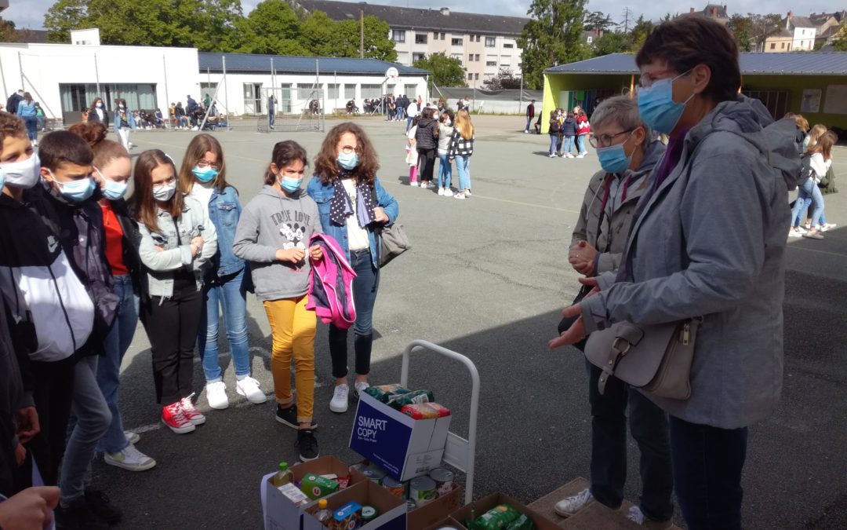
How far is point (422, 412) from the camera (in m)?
2.953
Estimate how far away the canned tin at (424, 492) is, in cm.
286.5
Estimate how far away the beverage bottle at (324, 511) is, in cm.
258.8
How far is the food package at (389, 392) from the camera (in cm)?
310.7
